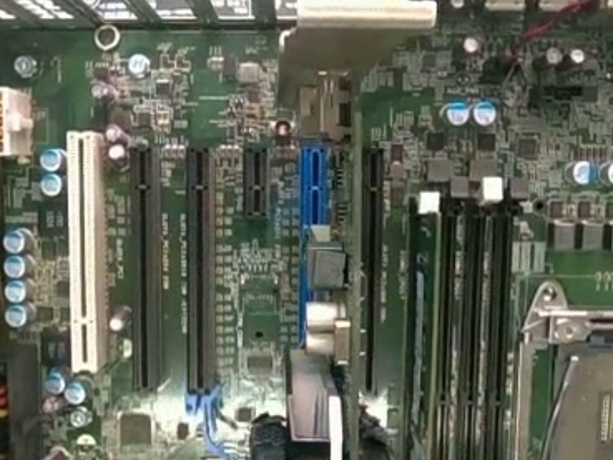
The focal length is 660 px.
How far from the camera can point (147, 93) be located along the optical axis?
235 mm

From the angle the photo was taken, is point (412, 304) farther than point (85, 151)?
Yes

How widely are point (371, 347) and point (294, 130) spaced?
85 millimetres

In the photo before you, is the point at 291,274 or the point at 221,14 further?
the point at 291,274

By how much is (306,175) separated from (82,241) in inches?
3.25

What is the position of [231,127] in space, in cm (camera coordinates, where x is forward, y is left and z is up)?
(23.7, 2.7, 3.7)

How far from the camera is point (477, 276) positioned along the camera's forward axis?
9.51 inches

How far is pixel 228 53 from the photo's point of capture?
23.5 cm

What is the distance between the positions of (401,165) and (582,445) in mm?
126

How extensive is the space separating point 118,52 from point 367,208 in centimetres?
10.6

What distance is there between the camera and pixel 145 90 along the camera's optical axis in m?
0.235

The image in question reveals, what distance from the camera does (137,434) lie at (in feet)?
0.804

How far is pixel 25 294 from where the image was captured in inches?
9.16

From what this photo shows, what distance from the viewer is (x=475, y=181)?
23.5cm

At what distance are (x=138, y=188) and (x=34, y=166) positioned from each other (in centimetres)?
4.1

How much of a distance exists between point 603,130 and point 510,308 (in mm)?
73

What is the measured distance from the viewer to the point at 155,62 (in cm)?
23.4

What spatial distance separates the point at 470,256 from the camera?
241 millimetres

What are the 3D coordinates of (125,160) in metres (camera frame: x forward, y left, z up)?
(0.231, 0.065, 0.025)

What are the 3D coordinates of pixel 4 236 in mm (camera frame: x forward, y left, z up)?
(236, 112, -2)
